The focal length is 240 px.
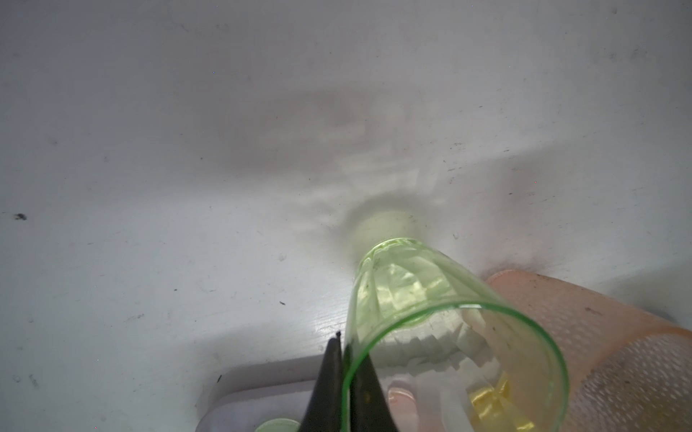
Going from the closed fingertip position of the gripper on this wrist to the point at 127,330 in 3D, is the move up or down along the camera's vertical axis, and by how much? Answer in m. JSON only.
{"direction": "down", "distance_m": 0.023}

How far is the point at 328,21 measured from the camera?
0.135 m

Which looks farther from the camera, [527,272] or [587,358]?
[527,272]

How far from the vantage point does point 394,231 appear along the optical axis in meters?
0.161

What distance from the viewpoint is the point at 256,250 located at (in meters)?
0.157

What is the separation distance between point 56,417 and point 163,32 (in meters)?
0.252

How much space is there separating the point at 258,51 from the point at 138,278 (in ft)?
0.492

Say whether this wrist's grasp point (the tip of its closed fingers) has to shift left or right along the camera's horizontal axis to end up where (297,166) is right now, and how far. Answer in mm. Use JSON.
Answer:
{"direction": "left", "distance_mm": 28}

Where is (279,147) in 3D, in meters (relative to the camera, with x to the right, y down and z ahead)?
(-0.039, -0.035, 0.146)

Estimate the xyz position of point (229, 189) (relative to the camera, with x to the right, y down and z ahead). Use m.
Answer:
(-0.070, -0.012, 0.149)

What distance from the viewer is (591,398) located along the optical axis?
13.9 centimetres

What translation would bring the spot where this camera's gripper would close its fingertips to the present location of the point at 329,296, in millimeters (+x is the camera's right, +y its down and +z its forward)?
(-9, 4, 73)

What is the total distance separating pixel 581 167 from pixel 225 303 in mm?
249

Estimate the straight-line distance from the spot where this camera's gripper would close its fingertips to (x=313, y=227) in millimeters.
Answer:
78

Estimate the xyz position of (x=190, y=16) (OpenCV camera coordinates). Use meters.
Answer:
(-0.083, -0.098, 0.131)

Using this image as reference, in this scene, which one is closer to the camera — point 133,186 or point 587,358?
point 587,358

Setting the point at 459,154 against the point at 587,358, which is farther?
the point at 459,154

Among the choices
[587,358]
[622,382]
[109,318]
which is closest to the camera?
[587,358]

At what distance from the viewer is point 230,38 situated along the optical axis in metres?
0.134

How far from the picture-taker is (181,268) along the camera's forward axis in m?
0.155

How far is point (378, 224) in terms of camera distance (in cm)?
16.0

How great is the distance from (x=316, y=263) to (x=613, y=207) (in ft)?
0.671

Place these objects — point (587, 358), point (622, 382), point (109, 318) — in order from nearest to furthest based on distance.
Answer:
1. point (587, 358)
2. point (622, 382)
3. point (109, 318)

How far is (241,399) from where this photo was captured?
16.8cm

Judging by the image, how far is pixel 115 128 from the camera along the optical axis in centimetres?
13.8

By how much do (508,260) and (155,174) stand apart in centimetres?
23.2

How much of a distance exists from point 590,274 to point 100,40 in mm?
336
